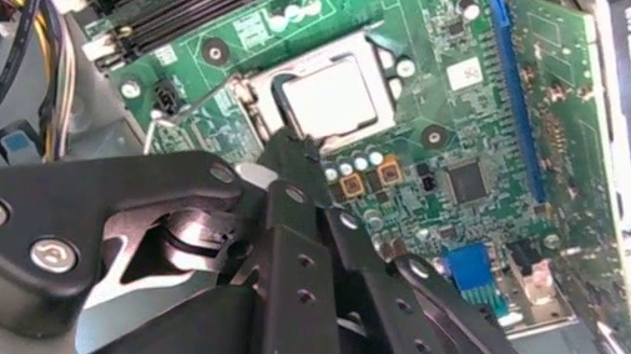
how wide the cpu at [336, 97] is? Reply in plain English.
The cpu at [336, 97]: about 3.6 cm.
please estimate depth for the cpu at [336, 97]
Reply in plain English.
21.9 cm, roughly.
